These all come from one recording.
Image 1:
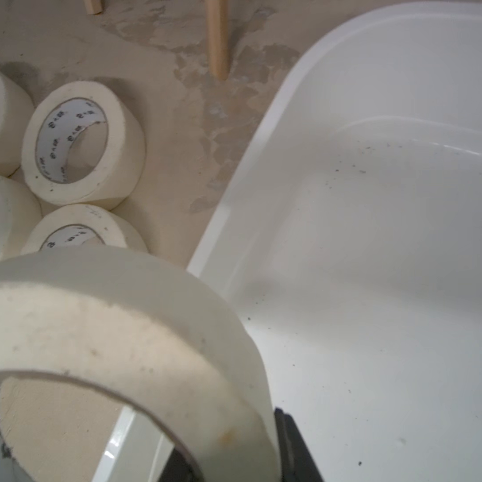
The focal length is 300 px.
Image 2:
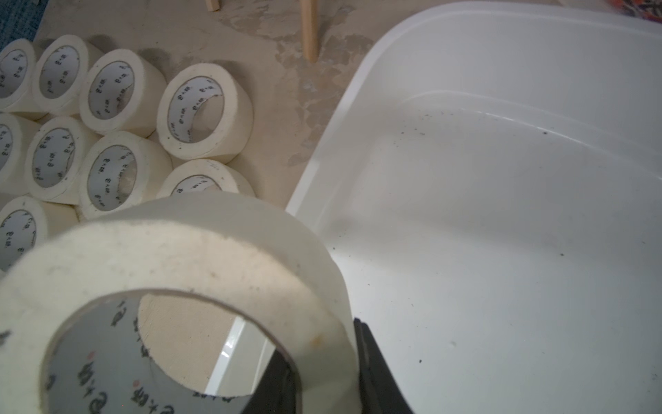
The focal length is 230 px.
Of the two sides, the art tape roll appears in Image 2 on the left.
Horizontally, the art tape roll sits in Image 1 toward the left.
